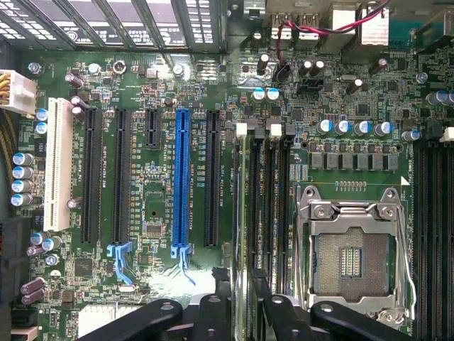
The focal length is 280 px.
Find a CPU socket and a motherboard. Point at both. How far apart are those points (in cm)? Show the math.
CPU socket: at (355, 249), depth ≈ 19.2 cm
Motherboard: at (156, 178), depth ≈ 19.5 cm
Difference in the image plane ≈ 14.6 cm
Depth difference = 19.5 − 19.2 = 0.3 cm
Total distance = √(difference in the image plane² + depth difference²) = √(14.6² + 0.3²) = 14.6 cm
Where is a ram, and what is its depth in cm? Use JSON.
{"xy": [242, 213], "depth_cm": 19.2}
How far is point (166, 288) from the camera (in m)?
0.19
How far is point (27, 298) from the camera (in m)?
0.18
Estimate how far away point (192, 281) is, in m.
0.19
